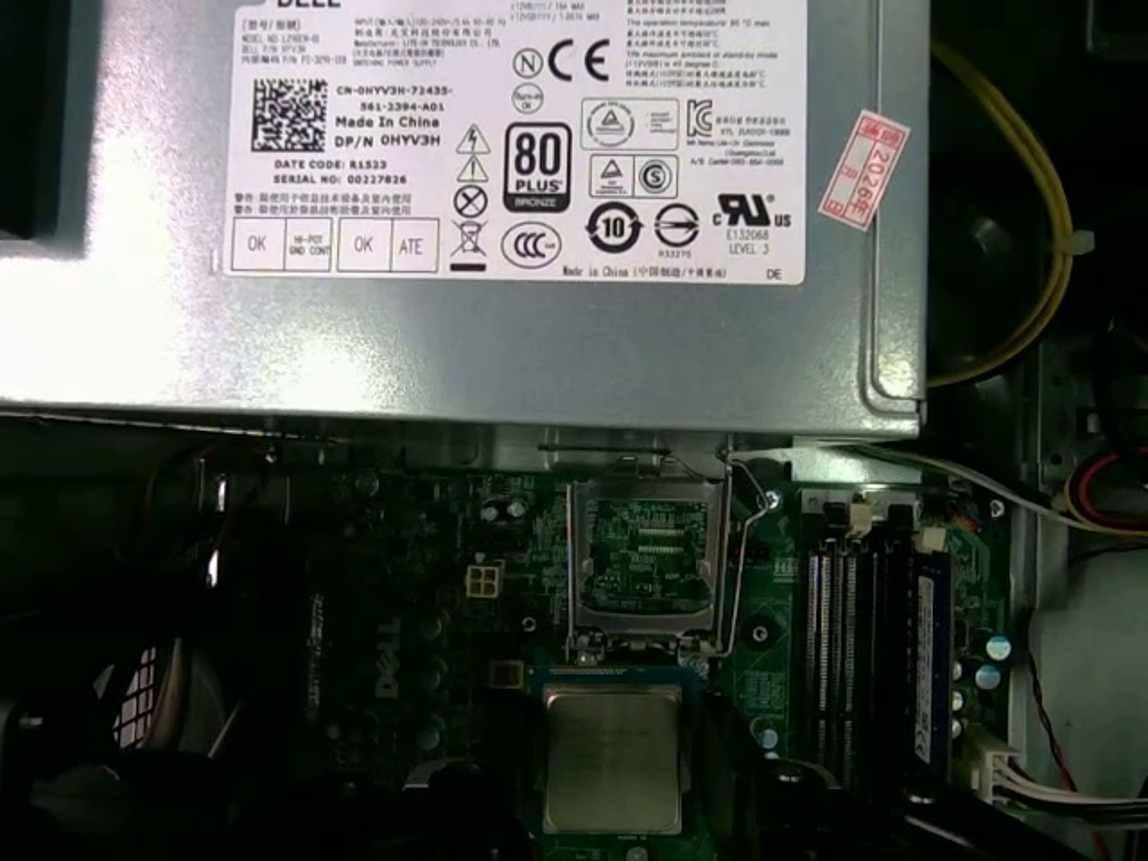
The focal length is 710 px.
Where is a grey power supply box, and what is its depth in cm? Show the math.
Pixel: (531, 214)
Edge pixels: (54, 218), (926, 218)
Apparent span = 926 - 54 = 872 px
Real span ≈ 11.8 cm
Depth = focal length · real span / apparent span = 710 · 11.8 / 872 = 9.6 cm
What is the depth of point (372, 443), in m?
0.24
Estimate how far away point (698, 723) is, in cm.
14.9
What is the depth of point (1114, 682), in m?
0.24
